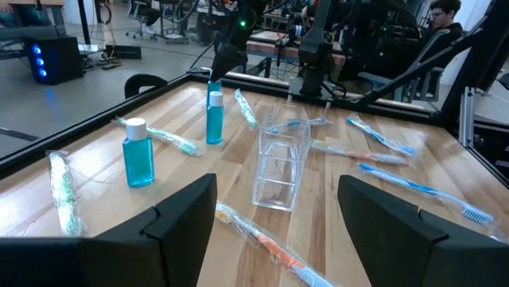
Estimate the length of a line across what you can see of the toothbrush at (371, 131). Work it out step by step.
True size ~ 17.5 cm
Endpoints: (346, 118), (414, 155)
Size in the image = sqrt((414 - 346)**2 + (155 - 118)**2) = 77 px
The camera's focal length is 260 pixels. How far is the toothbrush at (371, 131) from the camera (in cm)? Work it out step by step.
Distance from the camera = focal length * true size / size in the image = 260 * 17.5 / 77 = 59.1 cm
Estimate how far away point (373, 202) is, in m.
0.080
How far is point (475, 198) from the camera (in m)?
0.407
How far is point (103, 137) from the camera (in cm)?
43.9
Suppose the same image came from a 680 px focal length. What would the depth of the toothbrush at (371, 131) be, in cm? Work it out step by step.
Distance from the camera = focal length * true size / size in the image = 680 * 17.5 / 77 = 154.5 cm
